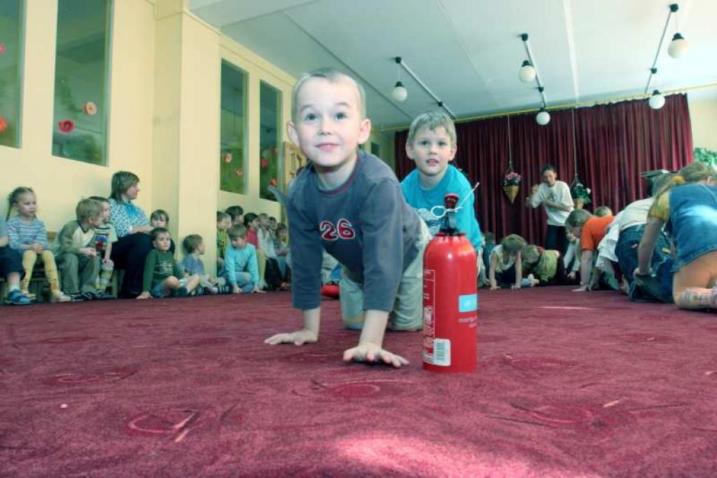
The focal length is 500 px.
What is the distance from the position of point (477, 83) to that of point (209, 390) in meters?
6.87

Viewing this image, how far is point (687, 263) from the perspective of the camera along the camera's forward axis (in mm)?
2203

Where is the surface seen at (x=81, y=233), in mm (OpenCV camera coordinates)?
(-2087, -40, 3771)

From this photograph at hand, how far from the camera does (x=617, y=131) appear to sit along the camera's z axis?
7883mm

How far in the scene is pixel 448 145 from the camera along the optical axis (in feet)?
6.72

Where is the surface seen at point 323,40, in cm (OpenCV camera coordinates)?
(-40, -224, 566)

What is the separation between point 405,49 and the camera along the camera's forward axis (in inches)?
230

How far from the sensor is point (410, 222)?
4.66ft

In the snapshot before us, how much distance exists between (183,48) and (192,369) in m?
4.43

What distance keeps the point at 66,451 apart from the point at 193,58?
16.0 feet

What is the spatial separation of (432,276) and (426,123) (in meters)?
1.21

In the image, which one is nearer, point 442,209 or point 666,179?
point 442,209

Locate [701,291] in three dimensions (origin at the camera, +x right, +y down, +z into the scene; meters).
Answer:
(1.46, 0.22, 2.13)

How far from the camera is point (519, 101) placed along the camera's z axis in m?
7.82

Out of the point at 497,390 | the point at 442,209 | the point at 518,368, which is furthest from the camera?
the point at 442,209

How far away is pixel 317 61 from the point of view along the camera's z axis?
6.35m

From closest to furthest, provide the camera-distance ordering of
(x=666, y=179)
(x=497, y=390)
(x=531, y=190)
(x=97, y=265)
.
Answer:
(x=497, y=390) < (x=666, y=179) < (x=97, y=265) < (x=531, y=190)

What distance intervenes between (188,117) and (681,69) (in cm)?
625

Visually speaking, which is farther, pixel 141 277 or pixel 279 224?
pixel 279 224

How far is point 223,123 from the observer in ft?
19.0

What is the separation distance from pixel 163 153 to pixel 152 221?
0.74 meters

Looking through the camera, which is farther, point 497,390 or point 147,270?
point 147,270

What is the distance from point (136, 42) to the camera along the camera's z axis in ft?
15.4
